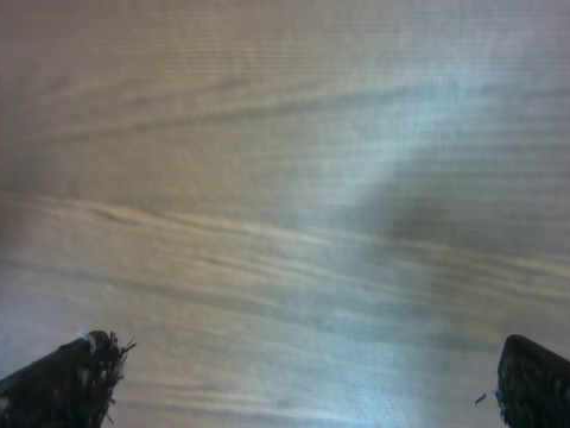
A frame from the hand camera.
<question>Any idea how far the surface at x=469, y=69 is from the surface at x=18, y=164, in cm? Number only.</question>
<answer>44.6</answer>
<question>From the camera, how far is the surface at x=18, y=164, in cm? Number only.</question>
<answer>42.5</answer>
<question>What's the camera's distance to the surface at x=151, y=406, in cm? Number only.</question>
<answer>40.5</answer>
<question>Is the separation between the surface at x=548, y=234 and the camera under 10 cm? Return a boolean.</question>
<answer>false</answer>
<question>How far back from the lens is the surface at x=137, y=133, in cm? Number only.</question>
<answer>37.0</answer>
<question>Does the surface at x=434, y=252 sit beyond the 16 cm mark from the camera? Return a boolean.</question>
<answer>true</answer>
